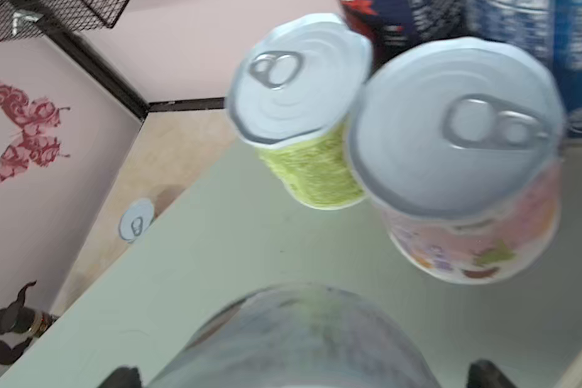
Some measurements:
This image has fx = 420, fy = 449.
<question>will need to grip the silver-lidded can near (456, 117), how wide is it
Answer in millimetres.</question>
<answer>71 millimetres</answer>
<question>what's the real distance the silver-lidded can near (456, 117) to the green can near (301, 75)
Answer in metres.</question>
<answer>0.077 metres</answer>
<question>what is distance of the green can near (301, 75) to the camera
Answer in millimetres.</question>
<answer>201 millimetres</answer>
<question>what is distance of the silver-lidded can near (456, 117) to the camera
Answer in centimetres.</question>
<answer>15.4 centimetres</answer>
